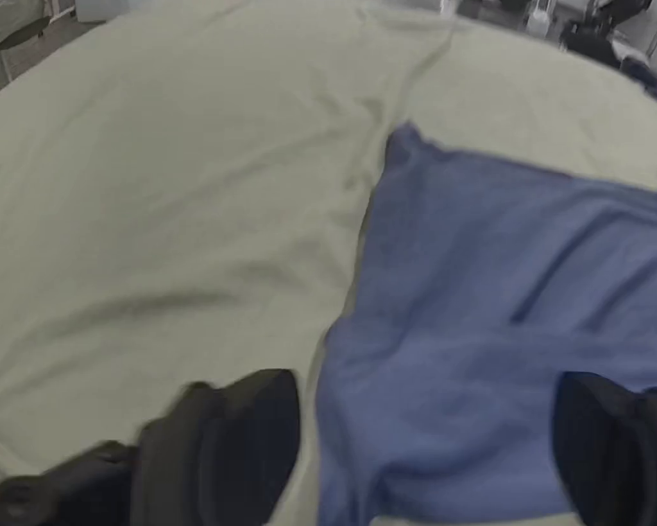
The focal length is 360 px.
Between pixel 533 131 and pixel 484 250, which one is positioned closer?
pixel 484 250

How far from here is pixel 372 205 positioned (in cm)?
32.4

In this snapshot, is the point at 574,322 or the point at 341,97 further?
the point at 341,97

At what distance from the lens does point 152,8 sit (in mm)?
736

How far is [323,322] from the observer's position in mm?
254

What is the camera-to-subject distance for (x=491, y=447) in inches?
7.72

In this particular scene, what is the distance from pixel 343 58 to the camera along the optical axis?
1.759 feet

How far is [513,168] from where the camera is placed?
1.199 feet

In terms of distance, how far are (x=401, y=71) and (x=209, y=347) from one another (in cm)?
49.0

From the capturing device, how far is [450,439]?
198mm

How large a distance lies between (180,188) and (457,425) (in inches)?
11.87

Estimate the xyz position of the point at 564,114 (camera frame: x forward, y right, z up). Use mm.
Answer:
(492, 394, 252)

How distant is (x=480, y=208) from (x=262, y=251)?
0.203m

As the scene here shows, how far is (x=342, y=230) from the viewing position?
30.4 centimetres

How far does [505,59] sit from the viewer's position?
2.088 ft

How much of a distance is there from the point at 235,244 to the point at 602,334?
1.020ft

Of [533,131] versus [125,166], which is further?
[533,131]

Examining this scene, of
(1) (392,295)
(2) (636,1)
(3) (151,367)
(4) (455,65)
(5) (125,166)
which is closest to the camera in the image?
(3) (151,367)

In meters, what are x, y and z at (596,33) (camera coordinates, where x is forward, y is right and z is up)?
(1.689, 1.788, 1.605)

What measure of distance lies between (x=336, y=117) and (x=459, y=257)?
0.235 m

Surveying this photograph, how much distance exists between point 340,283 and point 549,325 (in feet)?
0.548

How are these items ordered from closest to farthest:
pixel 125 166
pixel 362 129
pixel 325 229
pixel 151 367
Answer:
pixel 151 367, pixel 325 229, pixel 125 166, pixel 362 129

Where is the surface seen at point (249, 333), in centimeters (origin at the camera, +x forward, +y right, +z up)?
(24.7, -5.5, -4.8)
